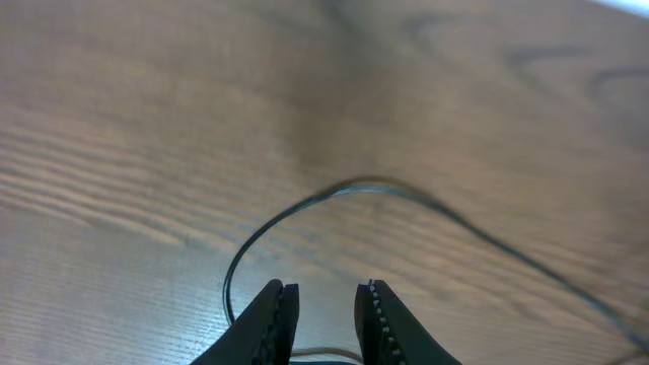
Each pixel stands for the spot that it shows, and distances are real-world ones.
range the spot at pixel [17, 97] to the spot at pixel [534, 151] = 0.469 m
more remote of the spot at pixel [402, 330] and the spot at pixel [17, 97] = the spot at pixel [17, 97]
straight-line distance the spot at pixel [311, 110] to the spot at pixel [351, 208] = 0.096 m
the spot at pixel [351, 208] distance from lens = 0.296 m
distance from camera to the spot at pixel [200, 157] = 0.284 m
